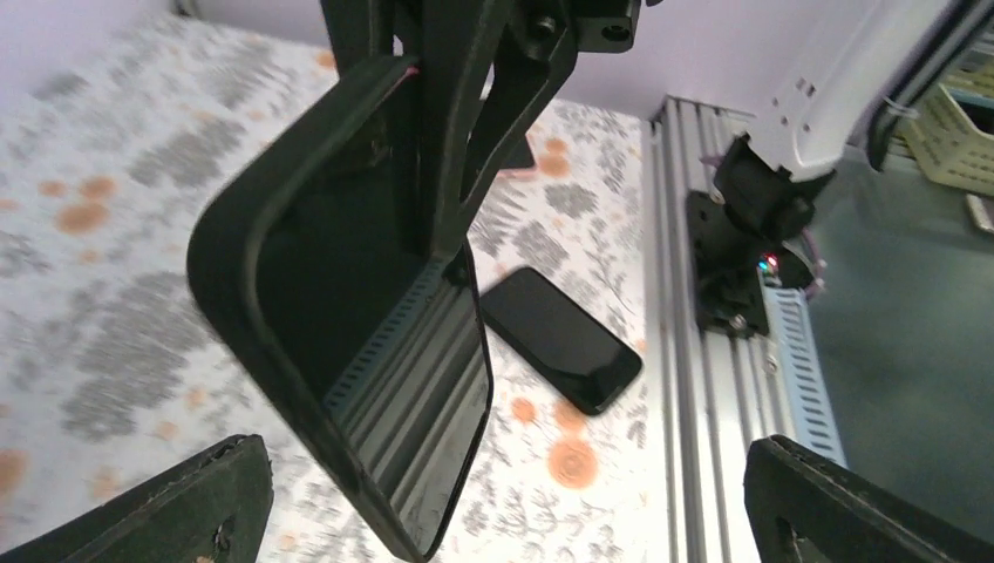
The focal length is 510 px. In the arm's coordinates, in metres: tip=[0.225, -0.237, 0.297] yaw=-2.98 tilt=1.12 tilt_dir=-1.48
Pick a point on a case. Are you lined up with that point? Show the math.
Case: pixel (252, 305)
Spot straight below the gripper: below the picture
Gap right in the picture ≈ -0.042 m
Gap up in the picture ≈ 0.010 m
Picture right, in the arm's axes = (cos(yaw), sin(yaw)) = (cos(-2.98), sin(-2.98)) = (-0.987, -0.161)
Picture up, in the arm's axes = (-sin(yaw), cos(yaw)) = (0.161, -0.987)
Move = gap right × picture right + gap up × picture up = -0.042 × (-0.987, -0.161) + 0.010 × (0.161, -0.987) = (0.043, -0.003) m
Target = tip + move = (0.225, -0.237) + (0.043, -0.003) = (0.268, -0.240) m
Distance to move = √(0.043² + (-0.003)²) = 0.043 m
Lined up (within 0.02 m)? 0.043 ≥ 0.02, so no
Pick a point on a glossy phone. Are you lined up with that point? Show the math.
Glossy phone: pixel (410, 386)
Spot straight below the gripper: below the picture
Gap right in the picture ≈ -0.021 m
Gap up in the picture ≈ 0.027 m
Picture right, in the arm's axes = (cos(yaw), sin(yaw)) = (cos(-2.98), sin(-2.98)) = (-0.987, -0.161)
Picture up, in the arm's axes = (-sin(yaw), cos(yaw)) = (0.161, -0.987)
Move = gap right × picture right + gap up × picture up = -0.021 × (-0.987, -0.161) + 0.027 × (0.161, -0.987) = (0.025, -0.023) m
Target = tip + move = (0.225, -0.237) + (0.025, -0.023) = (0.250, -0.260) m
Distance to move = √(0.025² + (-0.023)²) = 0.034 m
Lined up (within 0.02 m)? 0.034 ≥ 0.02, so no
